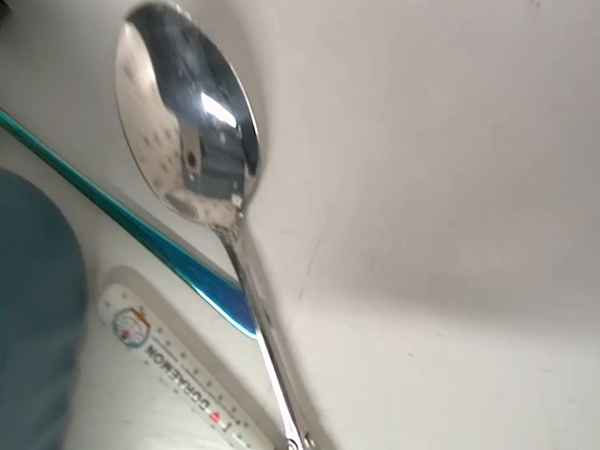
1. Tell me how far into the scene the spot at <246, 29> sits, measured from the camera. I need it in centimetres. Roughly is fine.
Around 16 cm.
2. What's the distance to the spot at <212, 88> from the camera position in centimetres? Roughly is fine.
Around 15 cm.
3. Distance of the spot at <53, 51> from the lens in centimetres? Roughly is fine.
Around 16 cm.
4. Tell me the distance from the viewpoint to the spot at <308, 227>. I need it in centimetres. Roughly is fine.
Around 16 cm.
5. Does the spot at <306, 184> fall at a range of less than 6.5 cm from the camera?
No.
